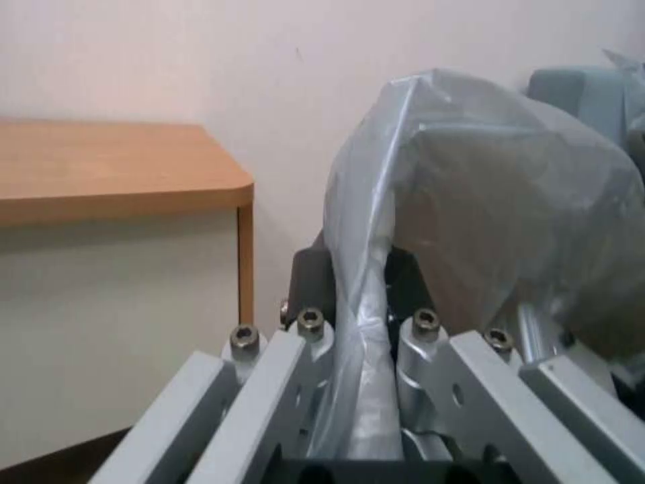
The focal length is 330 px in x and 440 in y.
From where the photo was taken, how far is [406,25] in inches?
26.03

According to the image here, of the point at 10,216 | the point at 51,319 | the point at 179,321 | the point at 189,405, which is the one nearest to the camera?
the point at 189,405

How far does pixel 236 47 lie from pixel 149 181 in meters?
0.357

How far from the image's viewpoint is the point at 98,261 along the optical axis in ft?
0.766

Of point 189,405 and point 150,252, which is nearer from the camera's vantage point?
point 189,405

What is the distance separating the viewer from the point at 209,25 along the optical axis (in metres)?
0.511

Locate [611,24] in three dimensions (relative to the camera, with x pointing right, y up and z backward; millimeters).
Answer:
(831, 475, -944)

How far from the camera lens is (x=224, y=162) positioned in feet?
1.017

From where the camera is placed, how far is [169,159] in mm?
309

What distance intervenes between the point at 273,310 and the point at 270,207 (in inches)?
6.63

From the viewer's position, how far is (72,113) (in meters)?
0.462

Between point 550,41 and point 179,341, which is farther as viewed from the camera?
point 550,41

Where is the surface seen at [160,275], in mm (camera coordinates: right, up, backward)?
(-128, -19, -256)

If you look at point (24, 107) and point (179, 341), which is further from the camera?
point (24, 107)

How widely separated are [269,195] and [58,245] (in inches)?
16.26

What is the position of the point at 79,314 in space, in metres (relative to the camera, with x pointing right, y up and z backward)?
(-0.178, -0.039, -0.237)

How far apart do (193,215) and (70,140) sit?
220 mm

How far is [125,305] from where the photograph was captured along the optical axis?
0.250 metres

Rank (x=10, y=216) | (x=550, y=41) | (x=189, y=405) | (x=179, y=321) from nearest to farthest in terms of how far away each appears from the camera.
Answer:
(x=189, y=405) < (x=10, y=216) < (x=179, y=321) < (x=550, y=41)

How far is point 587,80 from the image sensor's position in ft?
2.354

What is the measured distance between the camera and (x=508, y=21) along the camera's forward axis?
30.36 inches

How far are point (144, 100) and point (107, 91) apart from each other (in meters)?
0.048

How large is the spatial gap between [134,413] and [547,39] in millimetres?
1057
